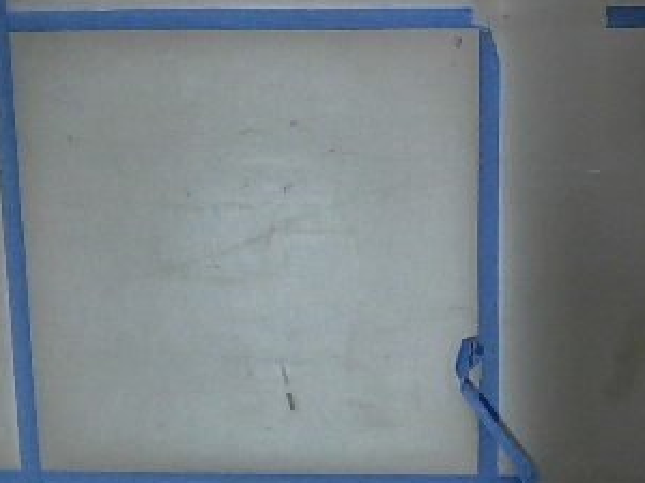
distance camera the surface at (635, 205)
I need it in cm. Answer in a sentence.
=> It's roughly 47.1 centimetres from the lens.
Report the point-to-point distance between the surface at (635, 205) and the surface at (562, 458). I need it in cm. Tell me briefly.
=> About 13.7 centimetres, straight-line.
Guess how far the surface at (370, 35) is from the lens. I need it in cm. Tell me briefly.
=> Approximately 47.5 centimetres.
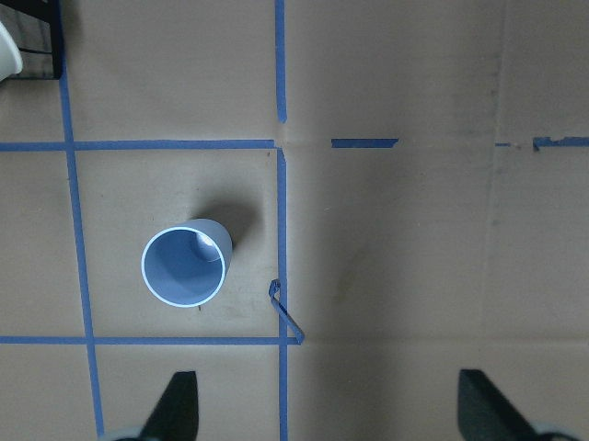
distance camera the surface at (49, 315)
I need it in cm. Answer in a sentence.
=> It's roughly 52.0 centimetres from the lens.
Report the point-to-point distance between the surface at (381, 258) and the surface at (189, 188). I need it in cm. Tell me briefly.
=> About 23.7 centimetres, straight-line.
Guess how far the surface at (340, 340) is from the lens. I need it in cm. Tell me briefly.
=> Approximately 51.9 centimetres.
